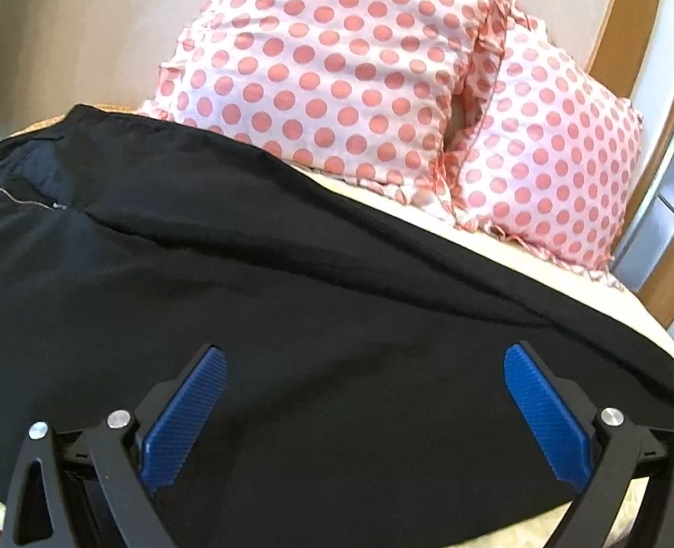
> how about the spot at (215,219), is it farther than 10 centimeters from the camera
yes
